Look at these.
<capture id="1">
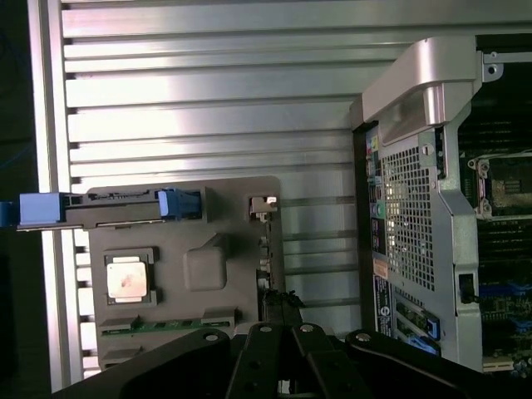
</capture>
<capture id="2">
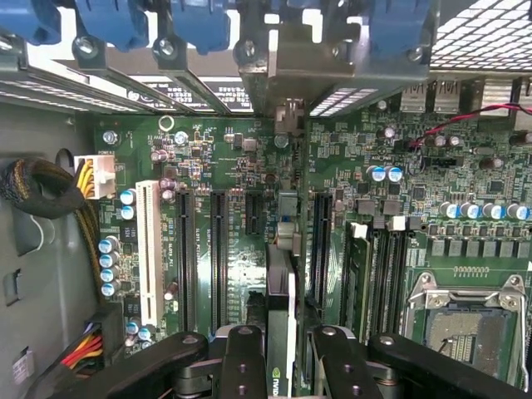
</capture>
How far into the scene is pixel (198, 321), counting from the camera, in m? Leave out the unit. 0.207
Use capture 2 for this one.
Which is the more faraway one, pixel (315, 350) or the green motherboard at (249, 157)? green motherboard at (249, 157)
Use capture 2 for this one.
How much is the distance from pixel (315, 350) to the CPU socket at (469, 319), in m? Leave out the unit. 0.162
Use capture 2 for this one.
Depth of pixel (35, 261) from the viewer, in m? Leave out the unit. 0.156
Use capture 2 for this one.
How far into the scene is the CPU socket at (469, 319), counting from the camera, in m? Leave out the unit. 0.205
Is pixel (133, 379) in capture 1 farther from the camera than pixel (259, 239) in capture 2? No
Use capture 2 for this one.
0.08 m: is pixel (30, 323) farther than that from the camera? Yes
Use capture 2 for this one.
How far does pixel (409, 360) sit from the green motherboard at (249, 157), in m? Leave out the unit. 0.134
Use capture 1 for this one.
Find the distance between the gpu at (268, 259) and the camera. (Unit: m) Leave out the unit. 0.301
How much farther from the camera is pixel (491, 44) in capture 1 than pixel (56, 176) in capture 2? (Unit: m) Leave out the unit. 0.061
